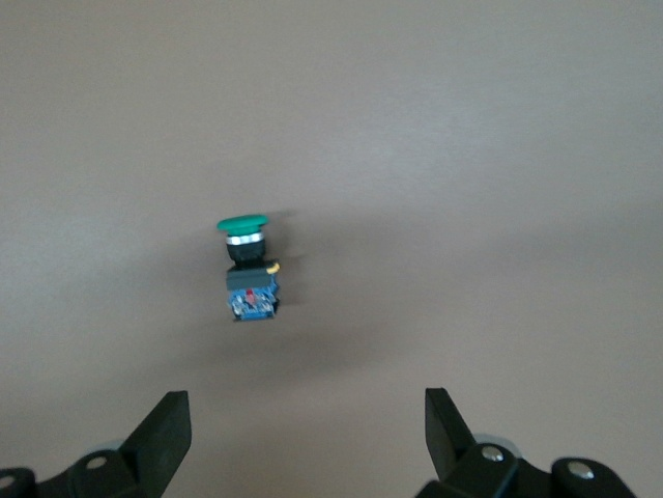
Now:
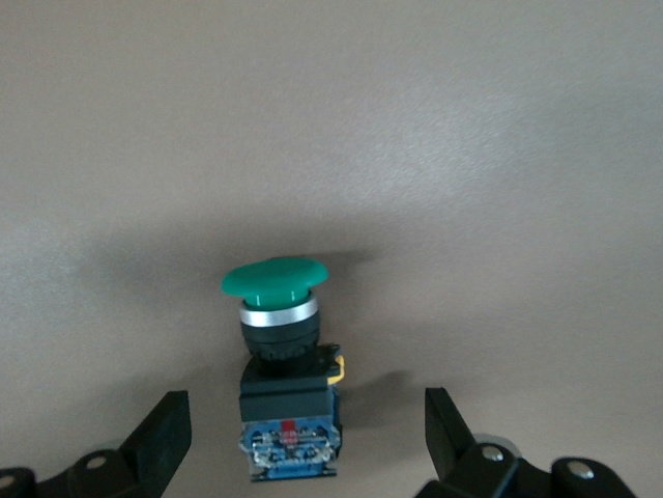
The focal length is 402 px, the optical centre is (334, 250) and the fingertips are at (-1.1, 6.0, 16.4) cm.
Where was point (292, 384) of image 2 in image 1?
[252, 272]
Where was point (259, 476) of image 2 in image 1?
[236, 318]
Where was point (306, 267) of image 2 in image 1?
[258, 217]
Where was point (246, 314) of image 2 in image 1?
[228, 239]
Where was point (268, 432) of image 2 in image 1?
[240, 295]
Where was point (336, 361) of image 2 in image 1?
[273, 263]
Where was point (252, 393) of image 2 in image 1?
[232, 277]
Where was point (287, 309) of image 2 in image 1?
[248, 235]
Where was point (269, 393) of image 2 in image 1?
[241, 276]
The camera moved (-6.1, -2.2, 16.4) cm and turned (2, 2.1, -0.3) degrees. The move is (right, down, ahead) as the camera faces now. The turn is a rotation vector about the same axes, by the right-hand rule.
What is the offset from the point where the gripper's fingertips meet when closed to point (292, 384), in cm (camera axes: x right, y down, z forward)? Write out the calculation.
Same point in image 1: (252, 272)
Lens distortion: small
With the camera's turn undone = (252, 272) rotated by (-2, -2.1, 0.3) degrees = (236, 286)
Shift in y = 286 - 384 = -98 px
Pixels from centre = 286 - 250 = 36 px
Depth = (focal length * move down - pixels from centre * move ahead) / shift = (402 * (-2.2) - 36 * 16.4) / (-98) = (-884.4 - 590.4) / (-98) = -1474.8 / (-98) = 15.0 cm
Right of the camera = (x - centre x) * depth / focal length = (292 - 334) * 15.0 / 402 = -1.6 cm
Down from the camera = (y - centre y) * depth / focal length = (384 - 250) * 15.0 / 402 = 5.0 cm
From the fingertips = (right, down, depth) - fingertips = (-1.6, 5.0, 15.0) - (-1.1, 6.0, 16.4) = (-0.5, -1.0, -1.4) cm
Between the fingers? maybe
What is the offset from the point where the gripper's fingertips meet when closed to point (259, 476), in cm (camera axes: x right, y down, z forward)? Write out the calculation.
Same point in image 1: (236, 318)
Lens distortion: small
With the camera's turn undone = (236, 318) rotated by (-2, -2.1, 0.3) degrees = (219, 333)
Shift in y = 333 - 476 = -143 px
Pixels from centre = 333 - 250 = 83 px
Depth = (focal length * move down - pixels from centre * move ahead) / shift = (402 * (-2.2) - 83 * 16.4) / (-143) = (-884.4 - 1361.2) / (-143) = -2245.6 / (-143) = 15.7 cm
Right of the camera = (x - centre x) * depth / focal length = (259 - 334) * 15.7 / 402 = -2.9 cm
Down from the camera = (y - centre y) * depth / focal length = (476 - 250) * 15.7 / 402 = 8.8 cm
From the fingertips = (right, down, depth) - fingertips = (-2.9, 8.8, 15.7) - (-1.1, 6.0, 16.4) = (-1.8, 2.8, -0.7) cm
Between the fingers? no
